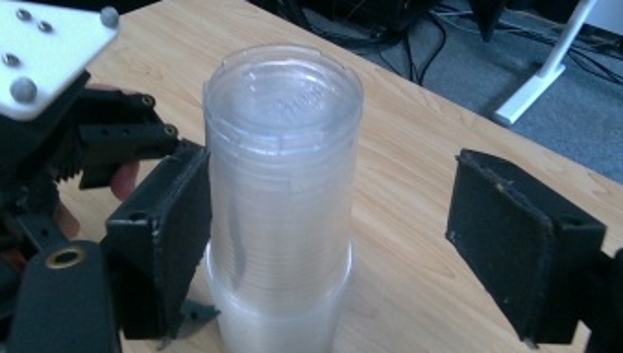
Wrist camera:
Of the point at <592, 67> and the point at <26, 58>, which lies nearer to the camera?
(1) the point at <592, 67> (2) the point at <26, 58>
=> (2) the point at <26, 58>
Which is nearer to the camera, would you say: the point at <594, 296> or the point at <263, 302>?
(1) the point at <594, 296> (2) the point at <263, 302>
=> (1) the point at <594, 296>
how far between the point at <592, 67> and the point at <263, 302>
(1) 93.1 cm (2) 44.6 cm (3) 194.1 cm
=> (3) 194.1 cm
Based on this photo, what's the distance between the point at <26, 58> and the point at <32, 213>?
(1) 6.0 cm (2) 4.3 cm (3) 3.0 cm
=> (1) 6.0 cm
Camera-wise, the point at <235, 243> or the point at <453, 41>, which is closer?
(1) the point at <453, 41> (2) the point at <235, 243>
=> (2) the point at <235, 243>
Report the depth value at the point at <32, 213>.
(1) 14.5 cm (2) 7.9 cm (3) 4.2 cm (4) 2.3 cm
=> (1) 14.5 cm
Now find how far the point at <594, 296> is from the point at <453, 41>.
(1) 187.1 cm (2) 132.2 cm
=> (1) 187.1 cm
